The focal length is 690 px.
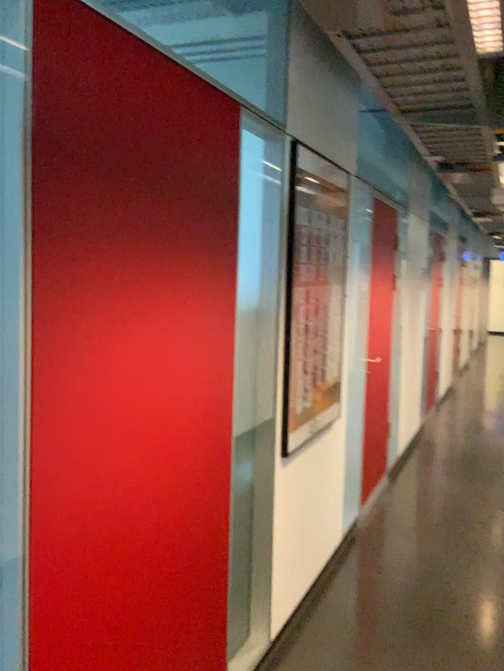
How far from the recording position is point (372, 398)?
4.82 metres

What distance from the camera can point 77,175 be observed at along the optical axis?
147 centimetres

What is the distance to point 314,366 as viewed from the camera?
3.14 metres

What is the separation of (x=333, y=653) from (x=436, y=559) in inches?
46.9

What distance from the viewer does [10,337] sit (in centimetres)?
133

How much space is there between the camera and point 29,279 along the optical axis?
1333mm

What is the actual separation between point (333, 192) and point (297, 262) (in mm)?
692

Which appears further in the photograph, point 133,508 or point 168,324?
point 168,324

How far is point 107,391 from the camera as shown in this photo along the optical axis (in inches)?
63.9

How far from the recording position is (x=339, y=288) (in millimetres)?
3948

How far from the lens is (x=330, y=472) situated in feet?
12.5

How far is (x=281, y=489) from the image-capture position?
2.98m

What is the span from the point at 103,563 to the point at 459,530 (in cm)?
319

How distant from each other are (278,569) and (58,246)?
2074mm

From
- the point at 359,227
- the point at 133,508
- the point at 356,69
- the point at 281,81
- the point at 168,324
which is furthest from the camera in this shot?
the point at 359,227

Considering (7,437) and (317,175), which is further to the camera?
(317,175)

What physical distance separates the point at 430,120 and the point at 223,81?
129 cm

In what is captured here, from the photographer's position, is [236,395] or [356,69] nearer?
[356,69]

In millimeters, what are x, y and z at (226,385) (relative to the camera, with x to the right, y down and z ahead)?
(-85, 169, 2328)

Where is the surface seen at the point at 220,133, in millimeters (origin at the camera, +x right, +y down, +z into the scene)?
(-100, -638, 2168)

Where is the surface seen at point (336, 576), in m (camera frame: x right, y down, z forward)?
(0.45, 1.28, 3.70)

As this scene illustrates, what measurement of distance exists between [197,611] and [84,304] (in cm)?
121

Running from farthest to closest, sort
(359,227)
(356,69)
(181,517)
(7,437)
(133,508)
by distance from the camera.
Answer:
(359,227) → (356,69) → (181,517) → (133,508) → (7,437)
